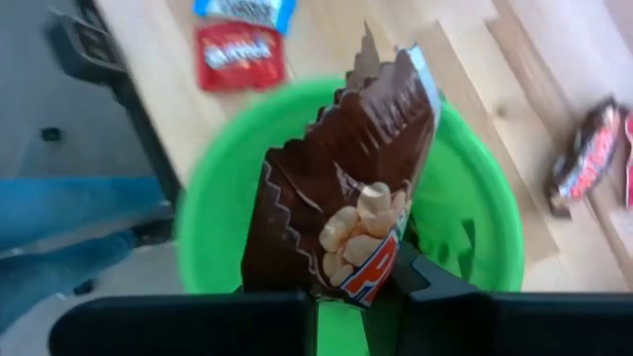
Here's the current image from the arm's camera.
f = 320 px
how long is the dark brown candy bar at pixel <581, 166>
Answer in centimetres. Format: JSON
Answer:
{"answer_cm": 8.6}
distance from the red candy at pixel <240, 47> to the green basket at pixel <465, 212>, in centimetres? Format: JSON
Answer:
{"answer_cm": 23.2}
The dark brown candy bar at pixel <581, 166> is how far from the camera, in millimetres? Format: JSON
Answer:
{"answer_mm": 232}
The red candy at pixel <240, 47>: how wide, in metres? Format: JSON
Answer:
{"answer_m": 0.080}
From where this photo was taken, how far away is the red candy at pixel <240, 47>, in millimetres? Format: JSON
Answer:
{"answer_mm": 290}
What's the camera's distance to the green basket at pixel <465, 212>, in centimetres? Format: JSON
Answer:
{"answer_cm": 17.7}
